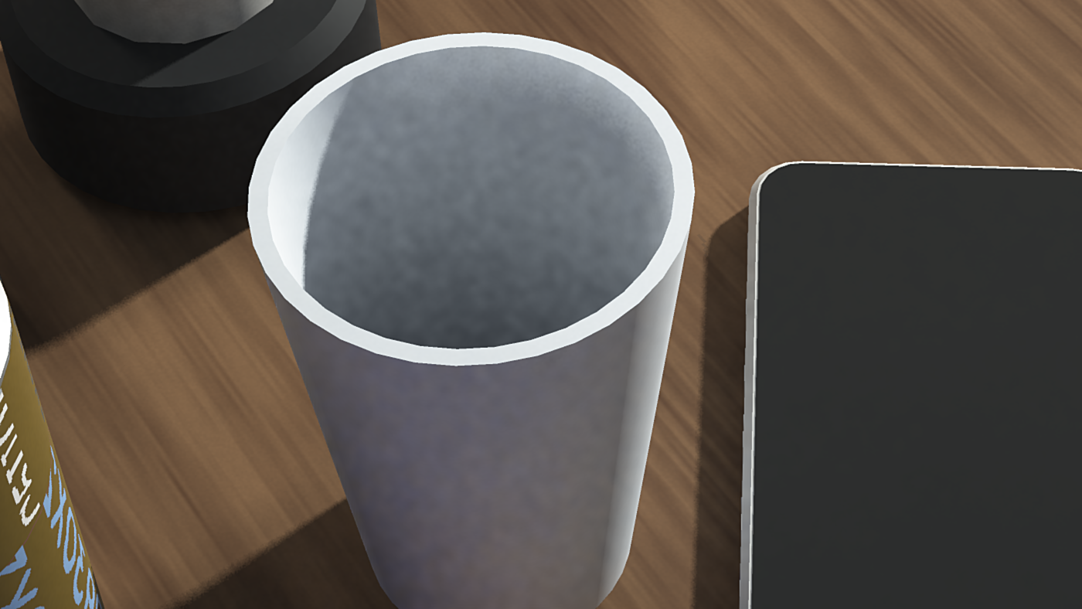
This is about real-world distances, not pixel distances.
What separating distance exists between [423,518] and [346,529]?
54mm

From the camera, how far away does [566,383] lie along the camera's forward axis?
1.197ft

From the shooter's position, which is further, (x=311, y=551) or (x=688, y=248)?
(x=688, y=248)

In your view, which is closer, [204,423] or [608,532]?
[608,532]

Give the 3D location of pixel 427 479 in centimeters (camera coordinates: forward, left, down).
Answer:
(38.5, 1.7, 2.7)

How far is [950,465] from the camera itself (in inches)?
17.40

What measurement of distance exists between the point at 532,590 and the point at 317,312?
77 millimetres

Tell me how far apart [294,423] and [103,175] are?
2.63 inches

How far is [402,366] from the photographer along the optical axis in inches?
14.07

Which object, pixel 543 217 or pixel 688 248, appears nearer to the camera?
pixel 543 217

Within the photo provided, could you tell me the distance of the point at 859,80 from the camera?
514 mm

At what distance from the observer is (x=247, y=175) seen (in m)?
0.487

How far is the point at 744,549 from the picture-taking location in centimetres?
43.3

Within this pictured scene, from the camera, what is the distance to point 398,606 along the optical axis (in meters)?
0.436

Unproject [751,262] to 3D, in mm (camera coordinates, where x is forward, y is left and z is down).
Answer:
(475, -40, -8)

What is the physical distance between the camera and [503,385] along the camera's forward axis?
360 millimetres

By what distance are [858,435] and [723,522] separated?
29mm
